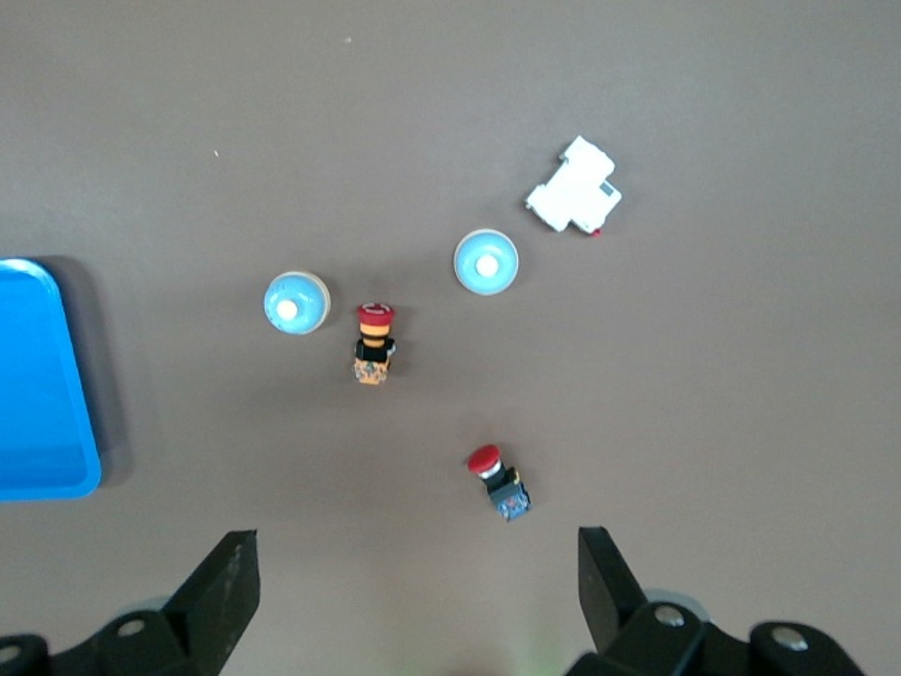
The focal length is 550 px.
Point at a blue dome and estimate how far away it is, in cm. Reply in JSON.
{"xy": [299, 302], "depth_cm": 52.4}
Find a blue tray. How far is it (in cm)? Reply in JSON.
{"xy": [48, 449], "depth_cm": 61.3}
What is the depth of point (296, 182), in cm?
53.4
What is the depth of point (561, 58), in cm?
49.7
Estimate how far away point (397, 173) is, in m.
0.529
